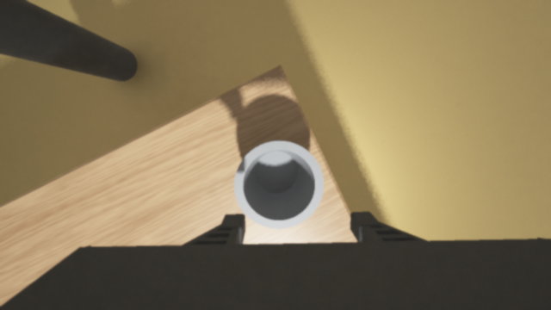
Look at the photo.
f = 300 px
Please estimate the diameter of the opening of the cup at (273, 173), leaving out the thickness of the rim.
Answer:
~4 centimetres.
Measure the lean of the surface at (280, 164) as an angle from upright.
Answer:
~90°.
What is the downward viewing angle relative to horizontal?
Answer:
~82°.
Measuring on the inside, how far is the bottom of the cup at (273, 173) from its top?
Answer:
~4 centimetres.
